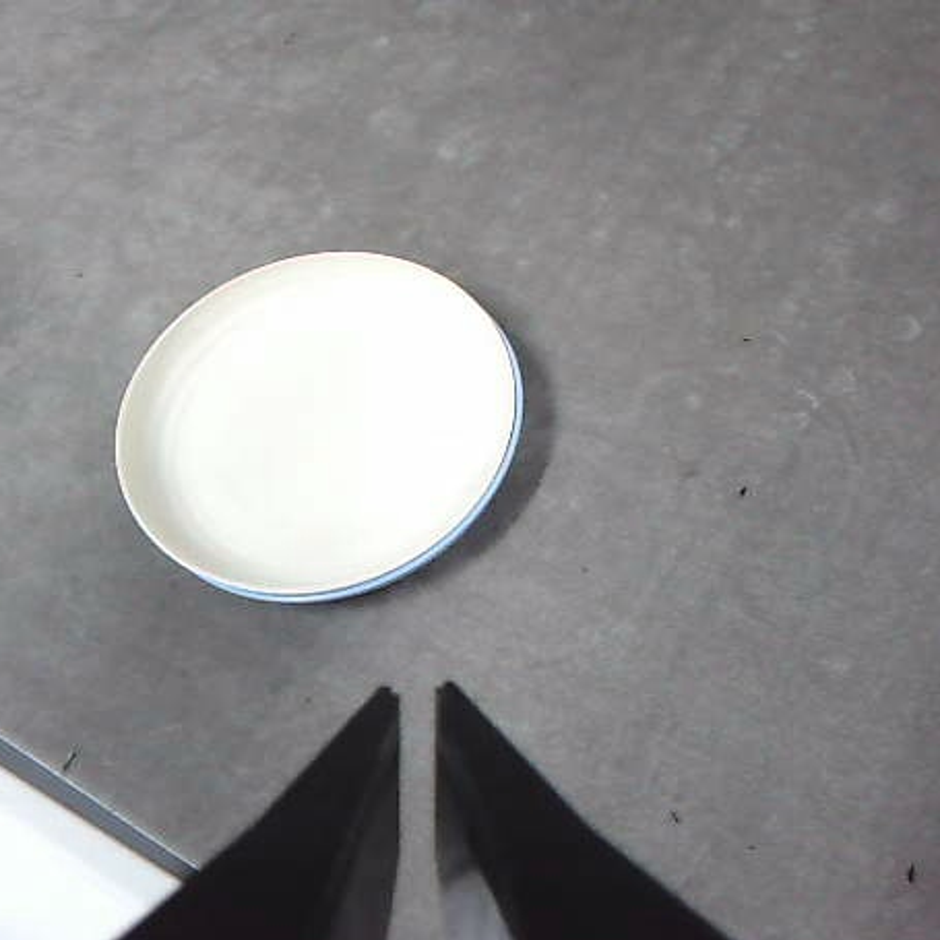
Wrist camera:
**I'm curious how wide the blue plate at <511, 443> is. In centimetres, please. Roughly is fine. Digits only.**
20

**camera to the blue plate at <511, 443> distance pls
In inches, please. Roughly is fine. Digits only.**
17

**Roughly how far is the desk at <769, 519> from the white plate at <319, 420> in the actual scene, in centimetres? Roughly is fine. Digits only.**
23

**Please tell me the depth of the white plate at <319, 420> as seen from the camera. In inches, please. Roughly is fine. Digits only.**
19

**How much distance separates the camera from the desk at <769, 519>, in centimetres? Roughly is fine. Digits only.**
41

